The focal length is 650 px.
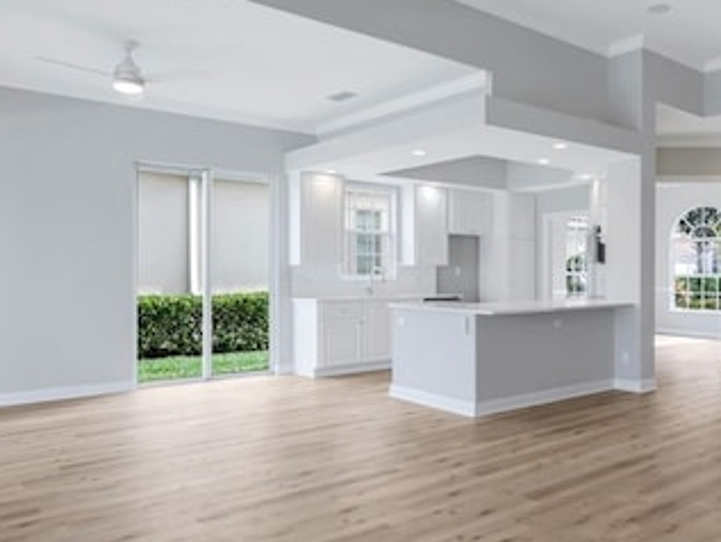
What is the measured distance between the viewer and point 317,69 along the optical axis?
552 centimetres

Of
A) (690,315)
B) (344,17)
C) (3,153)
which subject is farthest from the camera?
(690,315)

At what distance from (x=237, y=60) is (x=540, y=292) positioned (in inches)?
246

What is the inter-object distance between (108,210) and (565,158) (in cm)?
447

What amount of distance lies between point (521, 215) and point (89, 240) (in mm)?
5834

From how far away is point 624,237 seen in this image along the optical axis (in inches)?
232

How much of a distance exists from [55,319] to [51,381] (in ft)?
1.86

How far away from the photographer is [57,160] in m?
6.69

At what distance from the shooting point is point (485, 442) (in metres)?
4.36

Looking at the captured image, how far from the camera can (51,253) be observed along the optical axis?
665 cm

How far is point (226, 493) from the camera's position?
3698 mm

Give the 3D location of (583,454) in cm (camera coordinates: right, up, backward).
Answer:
(144, -117, -397)

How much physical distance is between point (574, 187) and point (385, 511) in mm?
7656

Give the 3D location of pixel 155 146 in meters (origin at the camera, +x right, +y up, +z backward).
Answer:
(-2.01, 1.27, -7.18)

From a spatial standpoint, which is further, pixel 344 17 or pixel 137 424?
pixel 137 424

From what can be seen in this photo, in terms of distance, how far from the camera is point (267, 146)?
784cm

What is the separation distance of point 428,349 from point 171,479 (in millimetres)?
2457

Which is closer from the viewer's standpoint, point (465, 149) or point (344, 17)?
point (344, 17)

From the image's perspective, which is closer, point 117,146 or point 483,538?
point 483,538

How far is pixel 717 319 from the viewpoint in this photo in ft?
33.3

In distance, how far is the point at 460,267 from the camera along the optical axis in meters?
9.73

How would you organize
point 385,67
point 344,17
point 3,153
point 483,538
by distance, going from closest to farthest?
point 483,538 < point 344,17 < point 385,67 < point 3,153

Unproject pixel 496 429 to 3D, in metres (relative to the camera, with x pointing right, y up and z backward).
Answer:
(1.03, -1.17, -4.71)
